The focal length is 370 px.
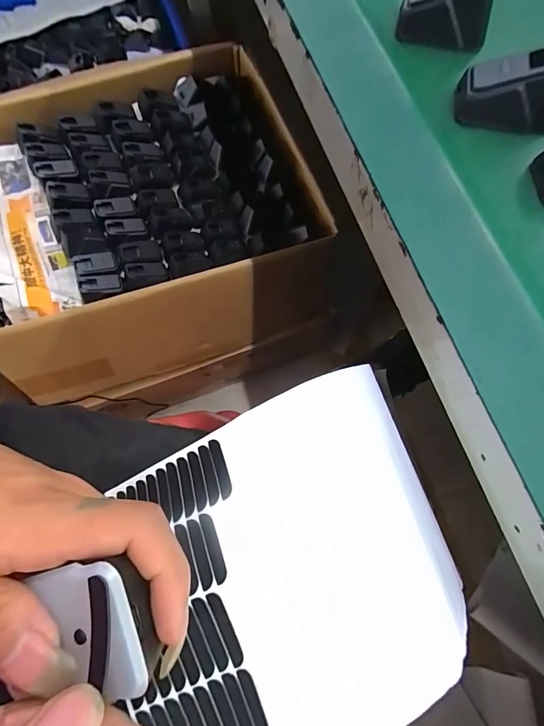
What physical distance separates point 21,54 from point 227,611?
1.306m

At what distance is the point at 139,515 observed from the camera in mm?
144

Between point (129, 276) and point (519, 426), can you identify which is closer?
point (519, 426)

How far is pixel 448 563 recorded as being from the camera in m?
0.252

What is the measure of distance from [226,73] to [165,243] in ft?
1.188

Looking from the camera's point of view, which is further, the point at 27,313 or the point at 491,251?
the point at 27,313

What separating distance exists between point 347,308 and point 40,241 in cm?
52.5

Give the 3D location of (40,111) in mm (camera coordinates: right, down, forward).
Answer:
(-410, -448, 635)

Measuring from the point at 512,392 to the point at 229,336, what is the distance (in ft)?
1.749

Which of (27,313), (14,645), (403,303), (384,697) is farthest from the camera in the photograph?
(27,313)

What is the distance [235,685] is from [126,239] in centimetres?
57.3

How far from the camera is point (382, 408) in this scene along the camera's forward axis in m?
0.268

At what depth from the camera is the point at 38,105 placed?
633mm

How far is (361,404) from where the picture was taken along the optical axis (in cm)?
25.2

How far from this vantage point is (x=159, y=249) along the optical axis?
60.6 centimetres

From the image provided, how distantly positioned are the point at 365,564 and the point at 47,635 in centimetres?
16.3

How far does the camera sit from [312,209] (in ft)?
1.972

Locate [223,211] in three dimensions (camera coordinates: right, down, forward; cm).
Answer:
(-8.2, -25.8, 61.6)

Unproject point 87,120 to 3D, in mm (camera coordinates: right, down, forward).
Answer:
(-327, -430, 634)

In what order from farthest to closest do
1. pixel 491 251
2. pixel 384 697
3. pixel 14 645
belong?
pixel 491 251 > pixel 384 697 > pixel 14 645

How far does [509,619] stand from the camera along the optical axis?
2.602ft

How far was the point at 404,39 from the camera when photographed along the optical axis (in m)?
0.281
